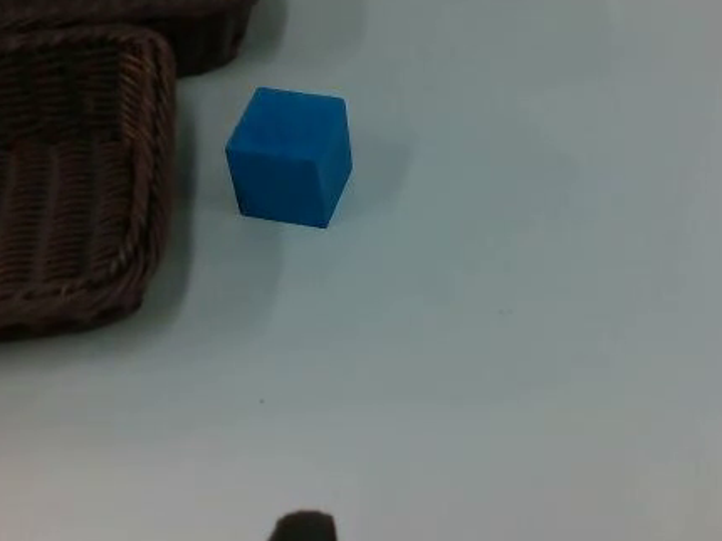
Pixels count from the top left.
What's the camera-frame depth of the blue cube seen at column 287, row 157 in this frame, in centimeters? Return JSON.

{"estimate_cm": 50.6}

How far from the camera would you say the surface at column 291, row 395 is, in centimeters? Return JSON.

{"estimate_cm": 47.0}

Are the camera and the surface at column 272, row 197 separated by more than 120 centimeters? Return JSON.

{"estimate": false}

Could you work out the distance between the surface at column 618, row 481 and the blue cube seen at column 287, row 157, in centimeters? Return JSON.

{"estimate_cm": 21.9}

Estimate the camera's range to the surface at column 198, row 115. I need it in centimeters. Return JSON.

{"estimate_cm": 60.9}

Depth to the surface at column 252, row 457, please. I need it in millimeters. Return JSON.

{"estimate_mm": 449}

